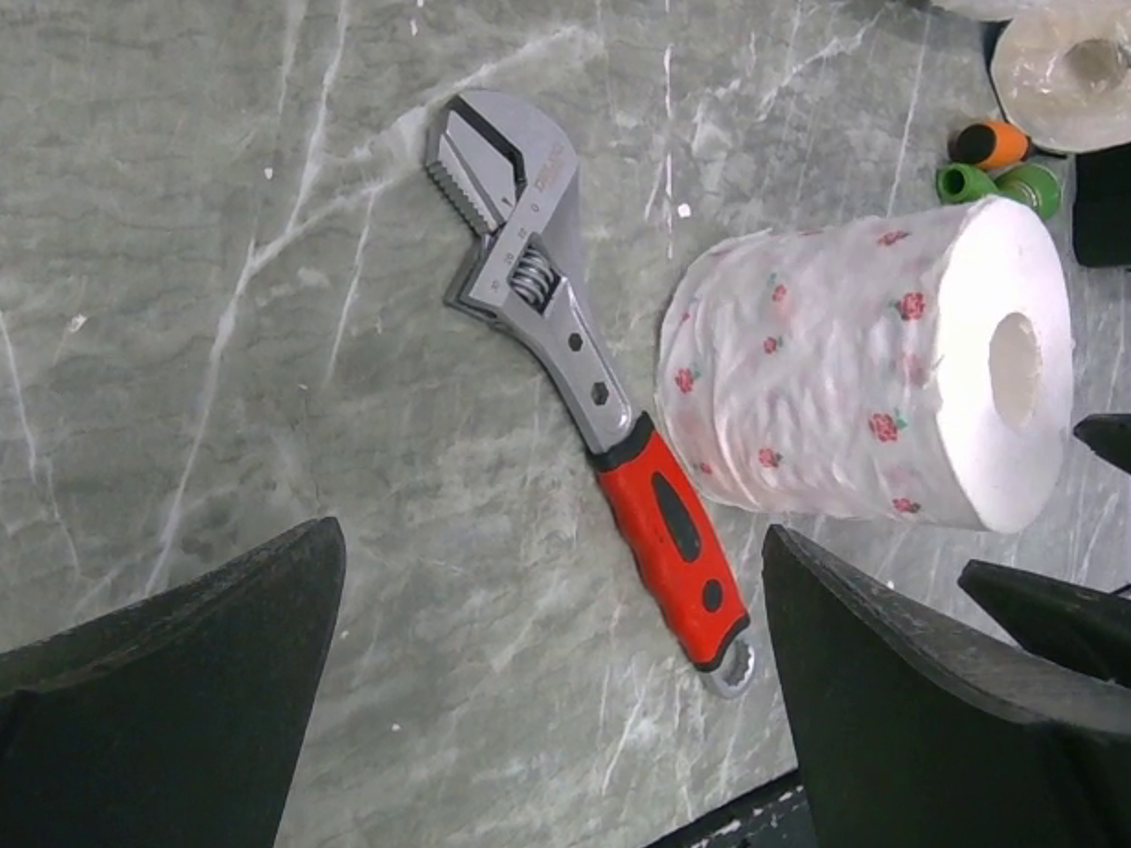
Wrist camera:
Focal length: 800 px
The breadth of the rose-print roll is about 3.9 inches.
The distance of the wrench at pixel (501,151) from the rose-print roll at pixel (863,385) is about 5.2 inches.
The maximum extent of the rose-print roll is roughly 5.8 inches.
